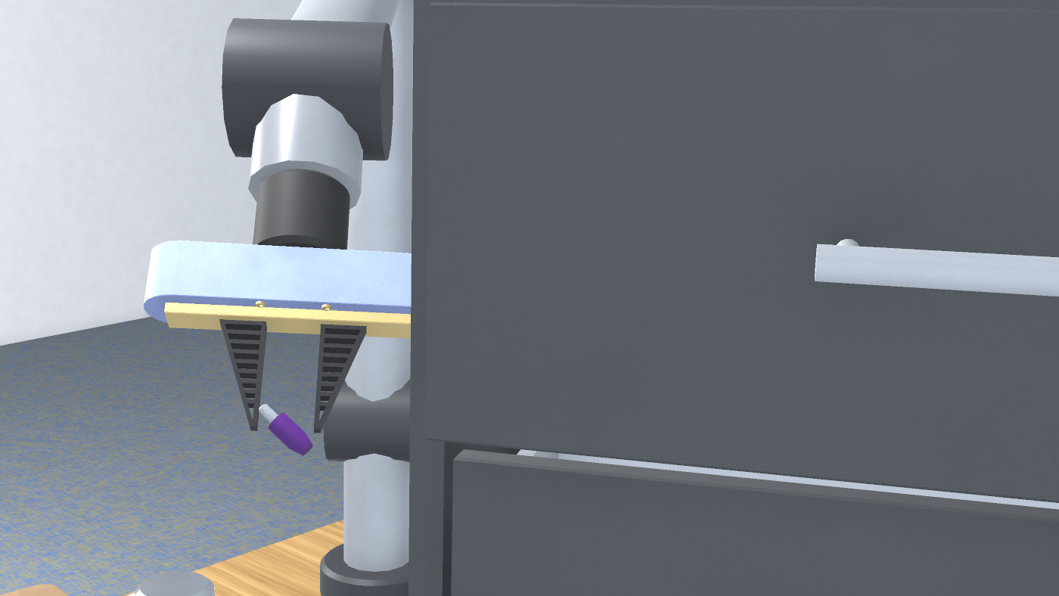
Prompt: Determine whether the spot at pixel (x=373, y=489) or the plug seen at (x=287, y=430) is closer to the camera.
Response: Closer: the plug seen at (x=287, y=430)

Prompt: The spot at pixel (x=472, y=464) vs the spot at pixel (x=889, y=72), which is nearer the lens?
Response: the spot at pixel (x=889, y=72)

Prompt: dist the plug seen at (x=287, y=430) to the spot at pixel (x=373, y=489)?
Response: Around 47.9 cm.

